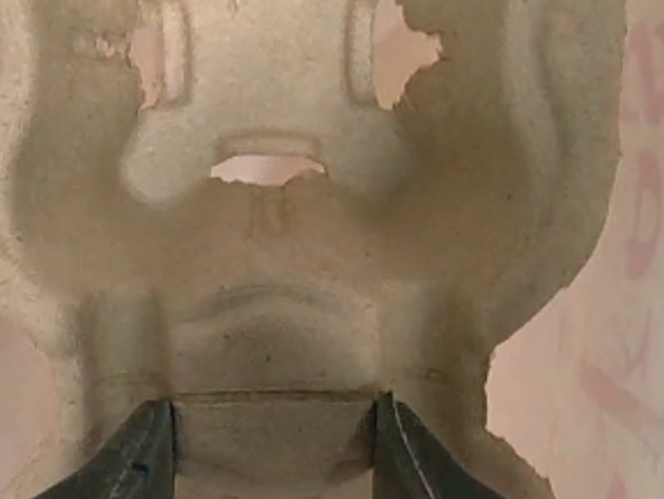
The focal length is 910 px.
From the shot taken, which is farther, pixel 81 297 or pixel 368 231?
pixel 368 231

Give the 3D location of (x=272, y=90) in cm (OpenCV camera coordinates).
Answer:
(-1.1, -2.9, 16.5)

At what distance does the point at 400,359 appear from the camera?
0.480ft

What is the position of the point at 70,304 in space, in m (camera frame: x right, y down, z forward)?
(-0.041, 0.009, 0.138)

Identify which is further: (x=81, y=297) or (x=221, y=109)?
(x=221, y=109)

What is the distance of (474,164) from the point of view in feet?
0.50

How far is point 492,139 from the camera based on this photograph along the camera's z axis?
0.15 meters

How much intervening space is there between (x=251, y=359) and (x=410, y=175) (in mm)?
48

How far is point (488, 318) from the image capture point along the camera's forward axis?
0.462 ft

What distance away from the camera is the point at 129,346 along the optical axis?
140 millimetres

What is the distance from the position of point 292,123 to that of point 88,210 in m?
0.04

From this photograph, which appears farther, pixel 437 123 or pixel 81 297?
pixel 437 123

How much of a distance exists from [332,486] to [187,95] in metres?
0.07

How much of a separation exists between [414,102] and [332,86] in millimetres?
16

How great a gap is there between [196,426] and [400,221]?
0.169ft

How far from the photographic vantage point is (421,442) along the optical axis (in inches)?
4.79

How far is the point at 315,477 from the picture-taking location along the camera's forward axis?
143 millimetres

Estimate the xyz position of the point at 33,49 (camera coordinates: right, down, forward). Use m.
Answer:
(-0.045, -0.030, 0.134)

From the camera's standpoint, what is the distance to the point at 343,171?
0.17 meters

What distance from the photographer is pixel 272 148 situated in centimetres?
16.7

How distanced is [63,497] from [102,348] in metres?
0.04
